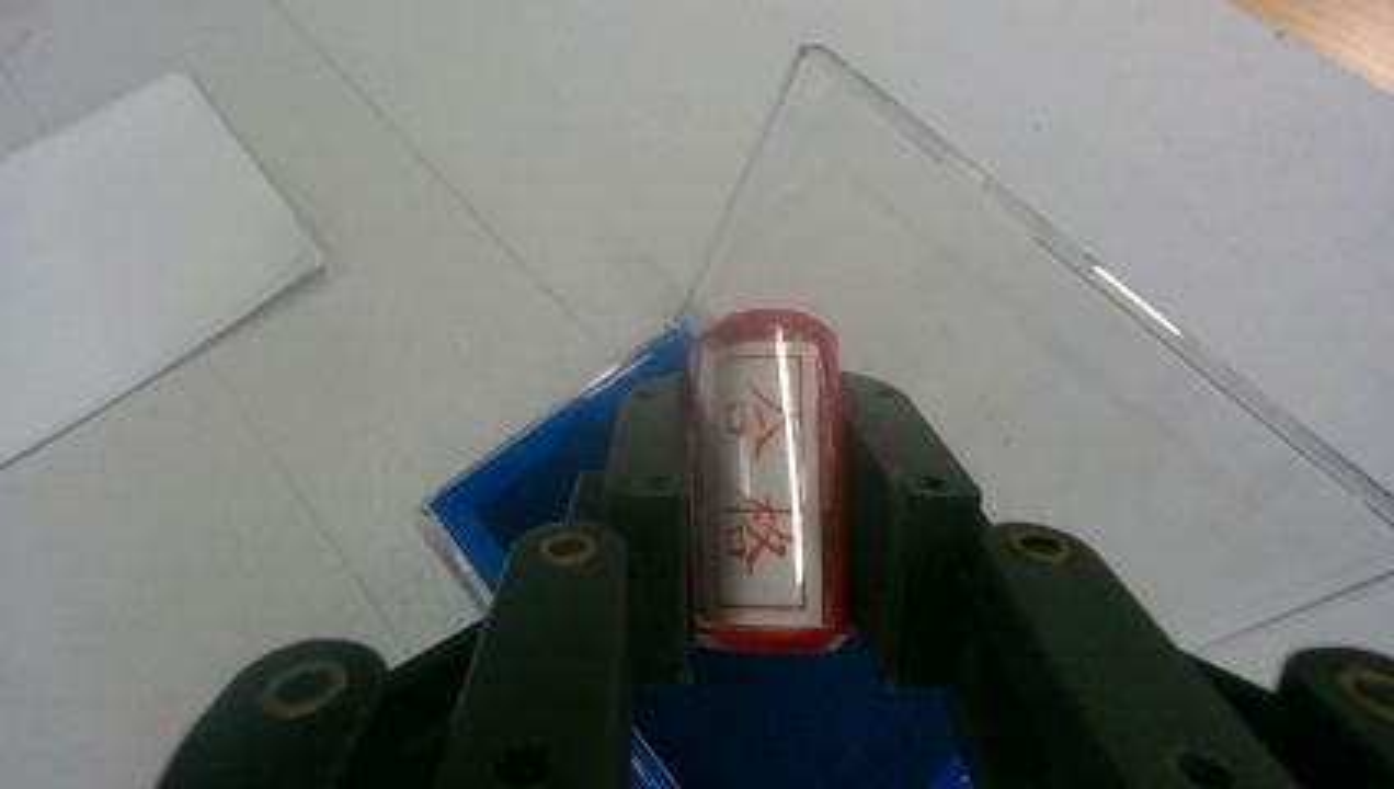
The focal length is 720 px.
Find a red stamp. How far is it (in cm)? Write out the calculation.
Location: (764, 494)
Opposite edges: (769, 310), (769, 649)
Apparent size = 649 - 310 = 339 px
Physical size ~ 4.2 cm
Distance = focal length * physical size / apparent size = 720 * 4.2 / 339 = 8.9 cm
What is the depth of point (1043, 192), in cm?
25.0
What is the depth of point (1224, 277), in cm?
23.7
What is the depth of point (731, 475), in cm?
8.9
